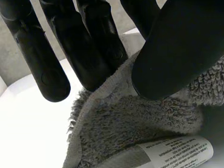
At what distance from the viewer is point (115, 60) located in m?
0.139

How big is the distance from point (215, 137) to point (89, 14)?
126 mm

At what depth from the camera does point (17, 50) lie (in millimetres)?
657

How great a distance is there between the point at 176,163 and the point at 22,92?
1.494 feet

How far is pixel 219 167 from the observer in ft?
0.491

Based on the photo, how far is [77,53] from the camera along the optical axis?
13.0 centimetres

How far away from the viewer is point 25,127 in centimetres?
34.2

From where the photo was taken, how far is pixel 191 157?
148 millimetres

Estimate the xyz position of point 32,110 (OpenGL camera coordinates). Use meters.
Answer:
(-0.128, -0.044, -0.391)

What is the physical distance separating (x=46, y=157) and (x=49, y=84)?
0.476ft

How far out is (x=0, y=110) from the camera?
481 millimetres

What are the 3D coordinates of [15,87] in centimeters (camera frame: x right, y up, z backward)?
(-24.0, -1.0, -60.4)

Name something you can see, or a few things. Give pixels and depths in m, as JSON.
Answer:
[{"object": "small white printed care label", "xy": [180, 158], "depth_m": 0.144}]

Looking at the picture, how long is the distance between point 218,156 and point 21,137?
9.86 inches

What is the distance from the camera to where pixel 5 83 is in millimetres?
670
